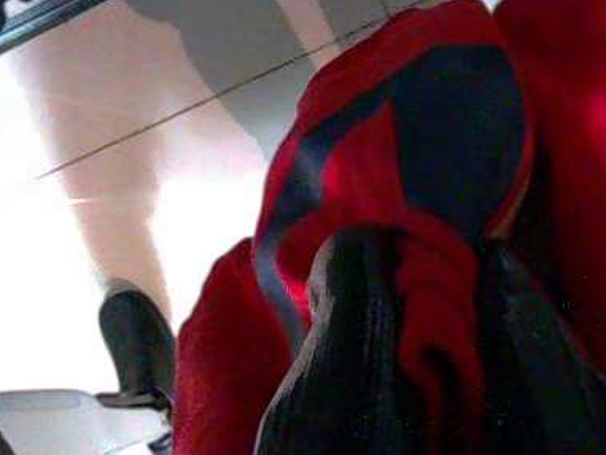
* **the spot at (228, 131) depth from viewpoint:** 65.1 cm
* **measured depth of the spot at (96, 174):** 69.1 cm
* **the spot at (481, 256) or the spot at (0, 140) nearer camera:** The spot at (481, 256)
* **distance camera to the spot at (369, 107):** 11.3 cm
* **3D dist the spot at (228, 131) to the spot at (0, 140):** 25.1 cm
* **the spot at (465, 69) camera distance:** 10.9 cm
